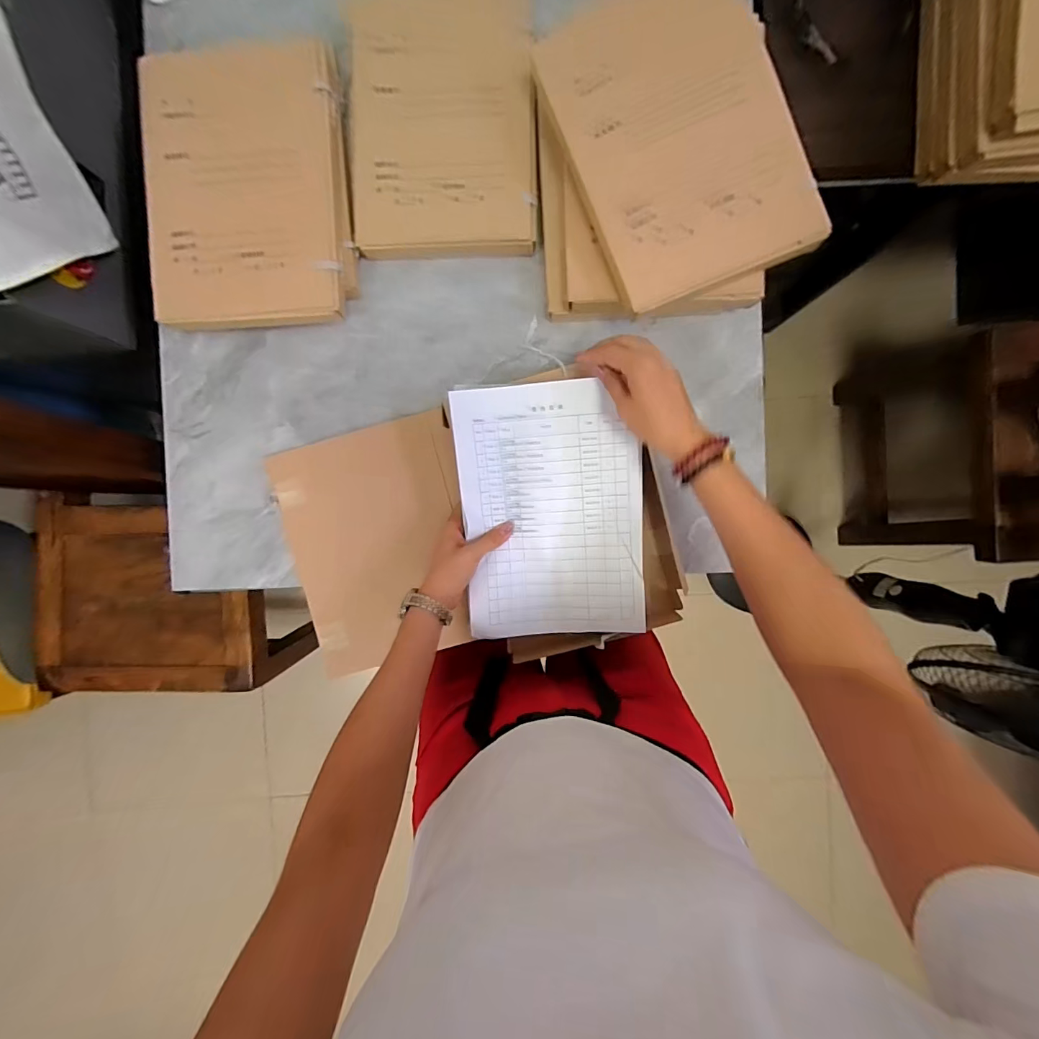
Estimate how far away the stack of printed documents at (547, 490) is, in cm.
51.3
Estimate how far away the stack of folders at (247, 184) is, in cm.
53.2
